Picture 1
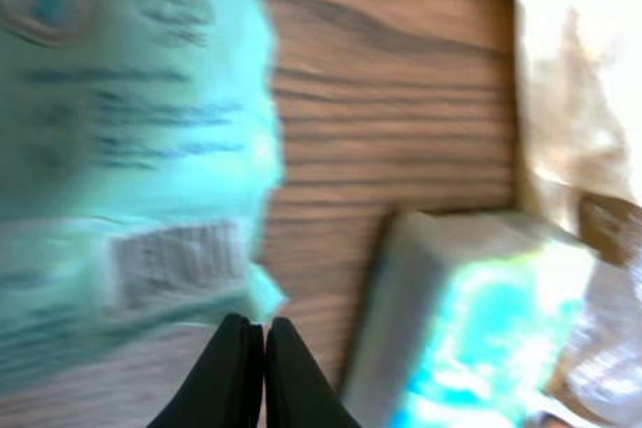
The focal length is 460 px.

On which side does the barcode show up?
left

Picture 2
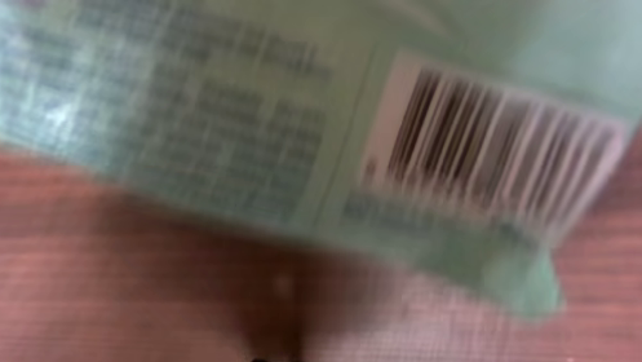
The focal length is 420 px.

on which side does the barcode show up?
right

